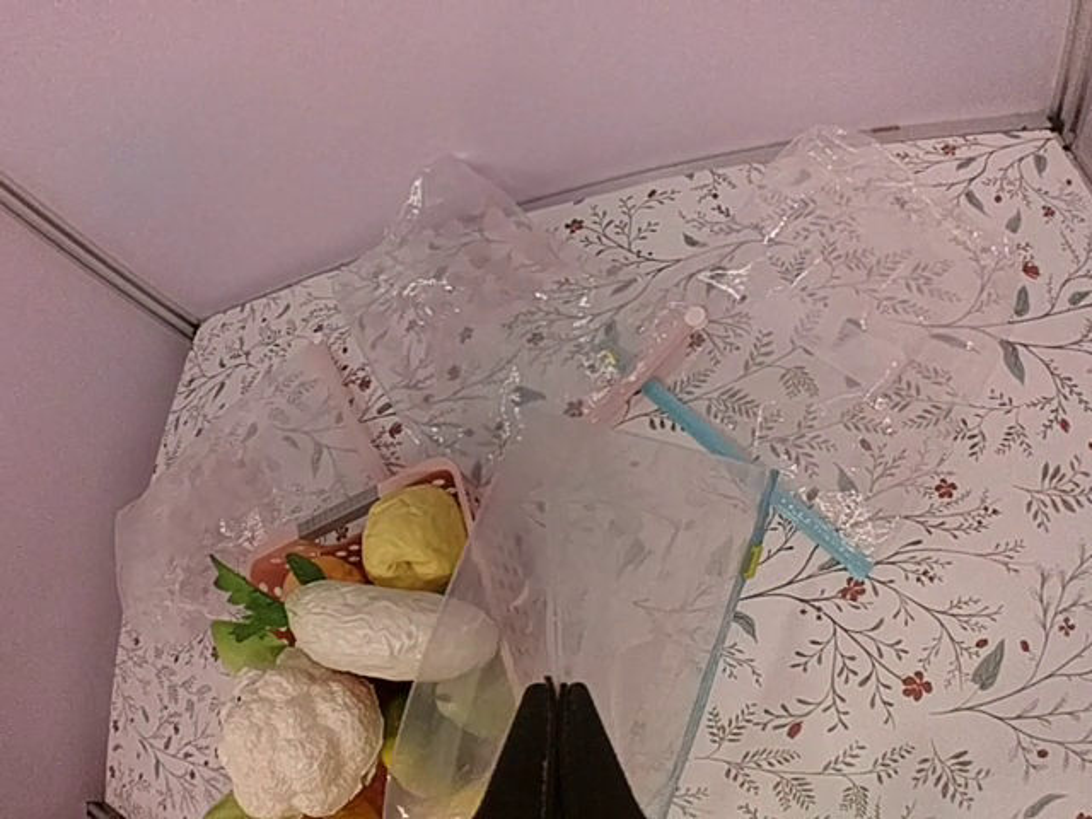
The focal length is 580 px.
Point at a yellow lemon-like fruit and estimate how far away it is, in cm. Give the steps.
Position in the image: (415, 529)
Opposite edges: (364, 538), (466, 538)
Size in pixels = 466 − 364 = 102 px
Actual size ≈ 6.1 cm
Depth = focal length × actual size ÷ size in pixels = 580 × 6.1 ÷ 102 = 34.7 cm
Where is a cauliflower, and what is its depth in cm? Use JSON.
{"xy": [301, 743], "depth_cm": 27.2}
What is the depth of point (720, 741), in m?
0.307
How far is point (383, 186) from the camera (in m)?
0.578
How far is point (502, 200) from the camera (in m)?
0.533
